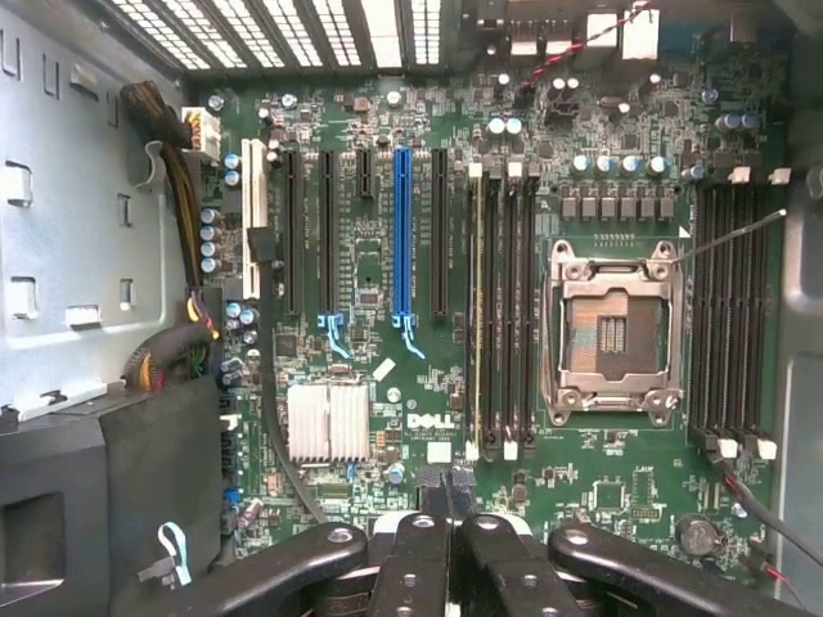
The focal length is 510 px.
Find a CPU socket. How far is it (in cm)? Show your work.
Location: (612, 315)
Edges: (611, 410), (613, 259)
Apparent size = sqrt((613 - 611)**2 + (410 - 259)**2) = 151 px
Real size ~ 8.3 cm
Distance = focal length * real size / apparent size = 510 * 8.3 / 151 = 28.0 cm
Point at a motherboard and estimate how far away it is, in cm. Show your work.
Location: (507, 333)
Edges: (222, 292), (774, 309)
Apparent size = sqrt((774 - 222)**2 + (309 - 292)**2) = 552 px
Real size ~ 31.1 cm
Distance = focal length * real size / apparent size = 510 * 31.1 / 552 = 28.7 cm
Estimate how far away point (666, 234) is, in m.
0.279
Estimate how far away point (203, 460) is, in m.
0.252
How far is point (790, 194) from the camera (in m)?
0.274
